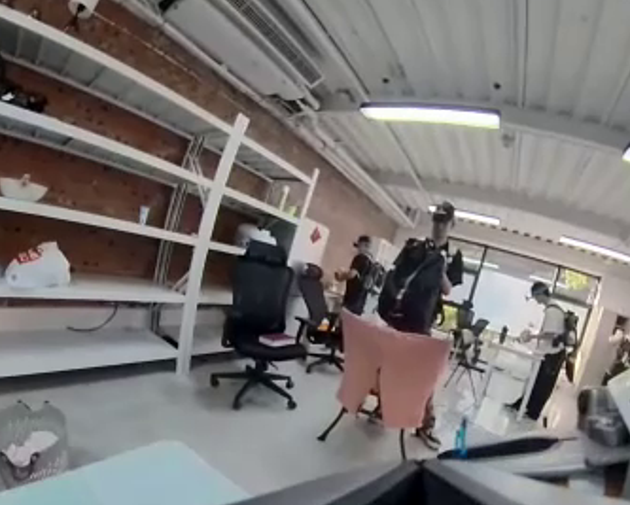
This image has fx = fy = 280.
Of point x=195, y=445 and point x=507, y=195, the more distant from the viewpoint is point x=507, y=195.
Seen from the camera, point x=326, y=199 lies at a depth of 13.6 feet.
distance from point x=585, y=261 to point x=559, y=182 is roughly 5.7 feet
